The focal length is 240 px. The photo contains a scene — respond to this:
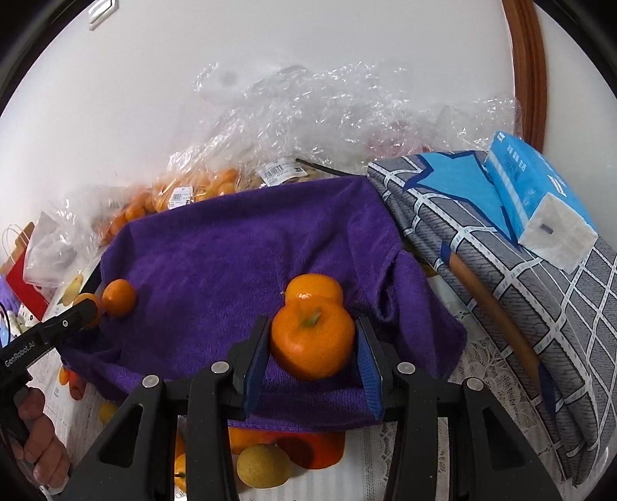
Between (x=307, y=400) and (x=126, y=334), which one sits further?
(x=126, y=334)

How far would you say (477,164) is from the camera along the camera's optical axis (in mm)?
221

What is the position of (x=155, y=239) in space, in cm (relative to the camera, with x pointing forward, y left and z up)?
(25.9, 20.3, 3.0)

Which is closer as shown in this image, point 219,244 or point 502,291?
point 502,291

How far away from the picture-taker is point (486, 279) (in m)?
0.113

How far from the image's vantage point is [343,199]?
0.220 m

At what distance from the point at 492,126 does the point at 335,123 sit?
0.297 metres

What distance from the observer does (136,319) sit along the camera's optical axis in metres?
0.175

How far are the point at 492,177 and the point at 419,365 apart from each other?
0.240m

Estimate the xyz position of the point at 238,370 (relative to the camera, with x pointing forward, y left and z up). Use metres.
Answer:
(0.075, 0.026, -0.039)

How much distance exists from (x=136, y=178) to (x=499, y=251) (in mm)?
581

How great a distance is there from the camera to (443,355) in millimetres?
118

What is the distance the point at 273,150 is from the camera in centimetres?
29.9

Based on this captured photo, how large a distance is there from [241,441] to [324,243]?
163 millimetres

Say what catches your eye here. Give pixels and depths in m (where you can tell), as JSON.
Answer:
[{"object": "purple towel", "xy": [231, 250], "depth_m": 0.225}, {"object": "blue tissue pack", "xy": [540, 200]}, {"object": "mandarin", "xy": [312, 343], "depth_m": 0.097}, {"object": "checked cloth", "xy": [520, 308]}]

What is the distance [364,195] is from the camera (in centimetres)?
21.0

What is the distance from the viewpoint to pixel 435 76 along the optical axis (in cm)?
26.8
